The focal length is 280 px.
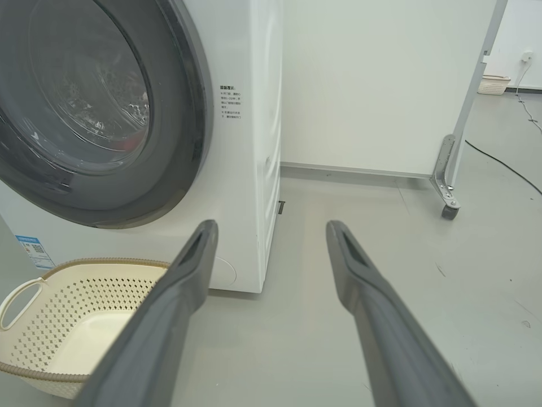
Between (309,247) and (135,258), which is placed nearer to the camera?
(135,258)

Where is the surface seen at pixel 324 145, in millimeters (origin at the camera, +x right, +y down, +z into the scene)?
(188, -206, 1004)

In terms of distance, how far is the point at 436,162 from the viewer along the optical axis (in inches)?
38.67

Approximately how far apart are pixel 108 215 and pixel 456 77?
97.9 cm

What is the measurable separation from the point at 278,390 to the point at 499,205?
100.6cm

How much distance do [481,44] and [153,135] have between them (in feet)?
2.95

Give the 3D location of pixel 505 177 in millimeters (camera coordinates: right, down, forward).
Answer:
(974, -109, 1165)

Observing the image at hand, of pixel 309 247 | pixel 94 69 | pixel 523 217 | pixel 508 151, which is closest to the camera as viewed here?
pixel 94 69

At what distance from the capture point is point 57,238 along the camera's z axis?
1.909 ft

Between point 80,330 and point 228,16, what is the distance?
2.073ft

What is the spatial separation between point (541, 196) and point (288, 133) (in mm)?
975

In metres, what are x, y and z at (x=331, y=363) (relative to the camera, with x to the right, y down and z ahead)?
(0.115, 0.304, 0.509)

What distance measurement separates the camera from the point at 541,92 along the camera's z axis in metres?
2.42

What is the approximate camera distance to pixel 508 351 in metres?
0.53

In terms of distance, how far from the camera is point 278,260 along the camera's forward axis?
0.74m

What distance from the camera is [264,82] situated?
44.9cm

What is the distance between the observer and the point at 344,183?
43.68 inches

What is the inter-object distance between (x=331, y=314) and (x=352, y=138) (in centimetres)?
61.4

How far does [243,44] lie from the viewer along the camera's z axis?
360mm

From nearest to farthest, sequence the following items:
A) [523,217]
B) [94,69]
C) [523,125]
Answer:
[94,69], [523,217], [523,125]

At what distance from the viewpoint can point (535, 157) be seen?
1329mm

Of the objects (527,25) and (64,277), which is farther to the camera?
(527,25)

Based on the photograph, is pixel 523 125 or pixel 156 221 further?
pixel 523 125
